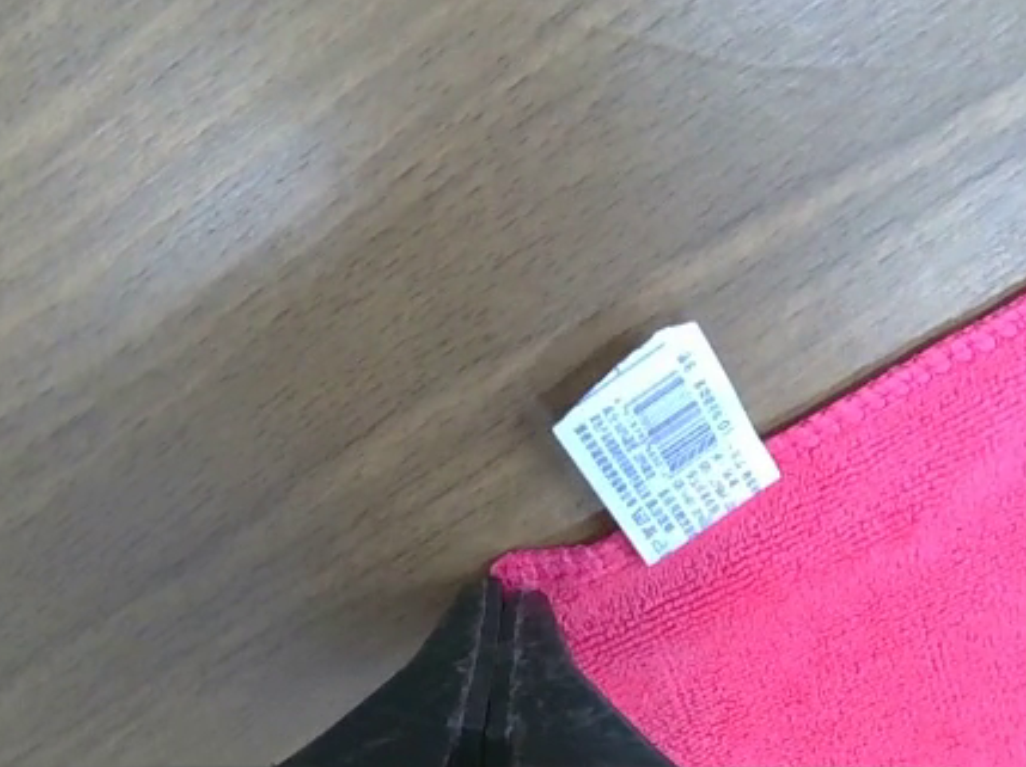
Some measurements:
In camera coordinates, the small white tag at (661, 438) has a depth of 135mm.
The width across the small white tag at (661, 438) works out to 24mm.
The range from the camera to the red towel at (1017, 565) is 159mm.
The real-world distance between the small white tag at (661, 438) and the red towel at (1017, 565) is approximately 72mm.
